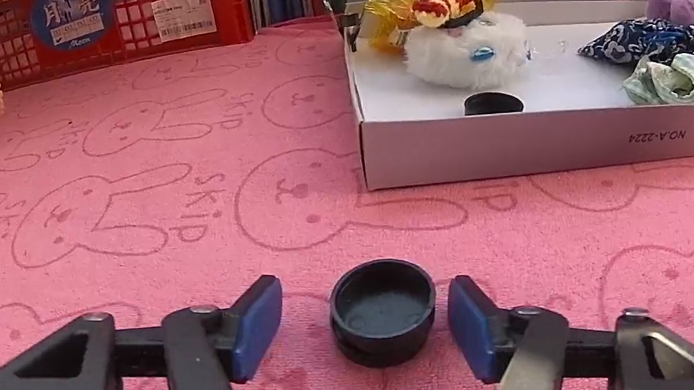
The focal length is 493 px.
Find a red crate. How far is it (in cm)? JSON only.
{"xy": [104, 16], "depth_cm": 41.8}
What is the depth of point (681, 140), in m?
0.215
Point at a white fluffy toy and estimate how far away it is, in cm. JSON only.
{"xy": [464, 49], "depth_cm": 28.5}
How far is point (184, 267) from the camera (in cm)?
19.2
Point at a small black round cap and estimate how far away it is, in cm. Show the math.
Location: (381, 310)
Endpoints: (382, 259), (382, 367)
Apparent span = 367 - 259 = 108 px
Real span ≈ 3.5 cm
Distance from the camera = focal length × real span / apparent span = 493 × 3.5 / 108 = 16.0 cm
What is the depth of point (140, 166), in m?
0.263
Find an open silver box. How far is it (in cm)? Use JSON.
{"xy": [582, 146], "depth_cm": 21.4}
